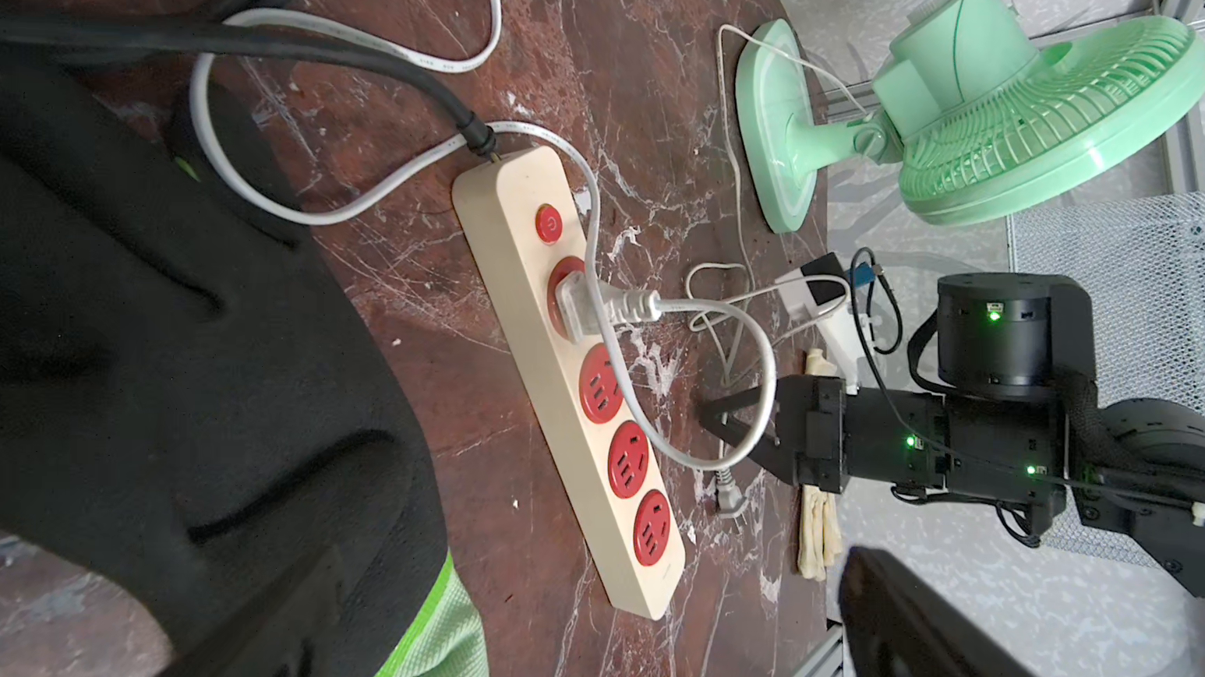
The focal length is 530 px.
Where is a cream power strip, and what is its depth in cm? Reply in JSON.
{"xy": [513, 200], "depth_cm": 21.9}
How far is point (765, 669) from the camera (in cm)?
48.9
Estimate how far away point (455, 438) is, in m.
0.223
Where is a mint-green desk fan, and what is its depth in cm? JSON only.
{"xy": [1001, 119], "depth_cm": 43.2}
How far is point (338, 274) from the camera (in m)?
0.188
